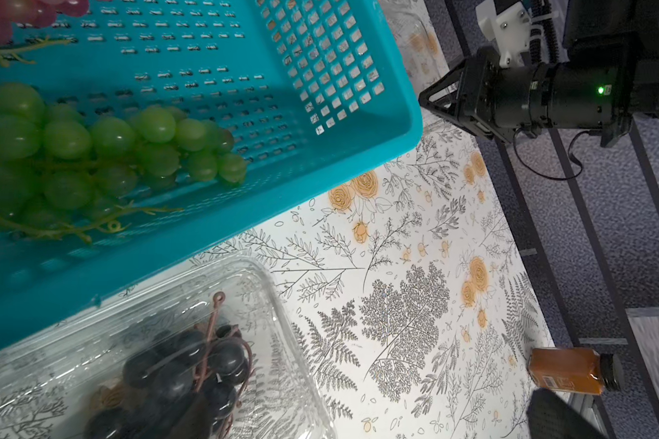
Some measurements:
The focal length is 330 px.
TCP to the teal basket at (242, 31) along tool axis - 26.7 cm
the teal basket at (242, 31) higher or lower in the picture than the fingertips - higher
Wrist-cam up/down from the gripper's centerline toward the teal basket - up
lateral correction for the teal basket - left
